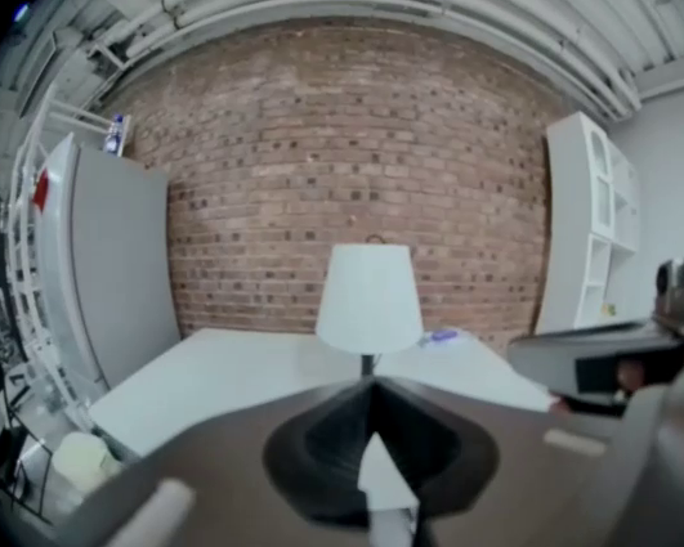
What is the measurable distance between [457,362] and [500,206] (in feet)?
2.649

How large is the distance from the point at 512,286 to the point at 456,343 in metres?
0.565

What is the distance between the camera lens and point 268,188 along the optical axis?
0.826 meters

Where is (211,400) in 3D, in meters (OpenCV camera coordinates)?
(-0.336, 0.311, 0.395)

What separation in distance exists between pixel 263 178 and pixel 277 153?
127 millimetres

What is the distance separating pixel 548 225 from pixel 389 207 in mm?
986

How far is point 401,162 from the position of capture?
2.539ft

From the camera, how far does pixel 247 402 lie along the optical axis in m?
0.407

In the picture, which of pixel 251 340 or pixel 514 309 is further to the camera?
pixel 514 309

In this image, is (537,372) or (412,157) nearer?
(537,372)

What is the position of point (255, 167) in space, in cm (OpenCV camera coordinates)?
(-40.4, -48.1, 81.5)

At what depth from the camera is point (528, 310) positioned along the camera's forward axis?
836mm

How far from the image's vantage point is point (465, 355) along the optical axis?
0.549m

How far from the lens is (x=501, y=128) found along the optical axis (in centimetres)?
69.3

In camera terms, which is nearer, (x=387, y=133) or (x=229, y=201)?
(x=387, y=133)

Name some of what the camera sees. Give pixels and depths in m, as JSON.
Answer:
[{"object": "lamp", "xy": [369, 296], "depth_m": 0.302}]

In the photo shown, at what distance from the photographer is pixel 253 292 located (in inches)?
35.64

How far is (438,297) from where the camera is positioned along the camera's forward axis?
856 mm
